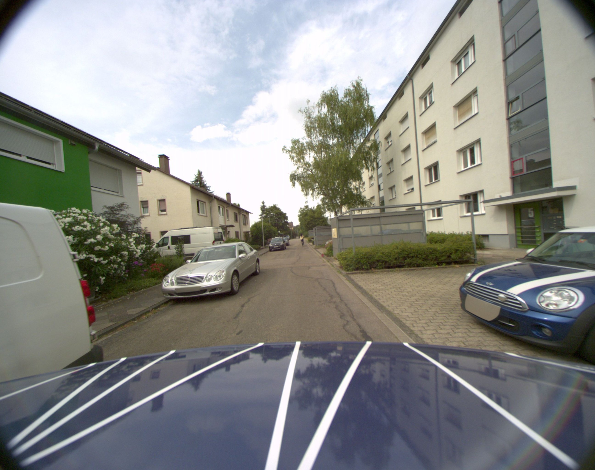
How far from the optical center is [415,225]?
10.5 m

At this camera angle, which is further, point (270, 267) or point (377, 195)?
point (377, 195)

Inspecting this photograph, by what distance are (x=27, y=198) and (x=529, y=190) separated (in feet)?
66.3

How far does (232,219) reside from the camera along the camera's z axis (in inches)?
1124

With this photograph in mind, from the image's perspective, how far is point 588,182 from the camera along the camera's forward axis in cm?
726

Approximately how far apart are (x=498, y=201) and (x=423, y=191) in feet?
23.9

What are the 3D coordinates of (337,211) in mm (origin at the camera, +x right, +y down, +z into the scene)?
(4118, -2761, 22149)

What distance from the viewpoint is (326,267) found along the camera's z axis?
10020mm

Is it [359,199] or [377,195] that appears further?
[377,195]

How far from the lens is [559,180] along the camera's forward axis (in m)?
8.03

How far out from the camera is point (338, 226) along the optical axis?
1058 centimetres

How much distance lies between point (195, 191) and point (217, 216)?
3.71m

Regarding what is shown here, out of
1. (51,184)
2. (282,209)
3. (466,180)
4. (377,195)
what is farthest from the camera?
(282,209)

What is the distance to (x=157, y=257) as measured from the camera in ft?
34.7

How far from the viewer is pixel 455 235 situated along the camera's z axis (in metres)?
12.8

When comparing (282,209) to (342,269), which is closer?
(342,269)

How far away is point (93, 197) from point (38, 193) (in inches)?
96.5

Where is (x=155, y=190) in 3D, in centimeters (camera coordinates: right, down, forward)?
(-1232, -406, 1794)

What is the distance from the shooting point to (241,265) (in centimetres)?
670

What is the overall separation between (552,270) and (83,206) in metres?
13.3

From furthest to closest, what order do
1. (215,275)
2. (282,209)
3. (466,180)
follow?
(282,209) → (466,180) → (215,275)

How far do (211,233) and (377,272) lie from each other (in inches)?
477

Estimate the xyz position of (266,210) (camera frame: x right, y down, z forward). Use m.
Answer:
(-10.30, -8.56, 66.01)
